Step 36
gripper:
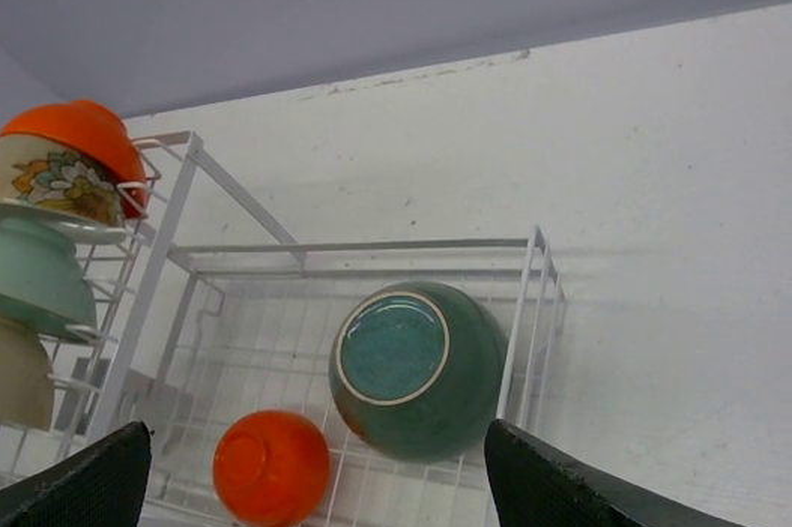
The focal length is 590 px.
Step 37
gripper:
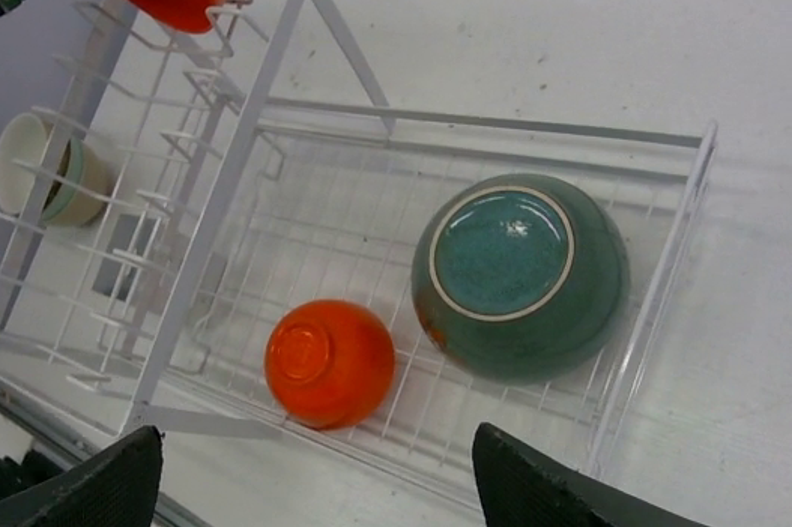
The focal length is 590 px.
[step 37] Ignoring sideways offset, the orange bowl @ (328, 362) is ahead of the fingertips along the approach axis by 7.5 in.
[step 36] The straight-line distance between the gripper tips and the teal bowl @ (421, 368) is 11.7 in.
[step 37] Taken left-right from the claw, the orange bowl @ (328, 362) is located 0.2 in right.
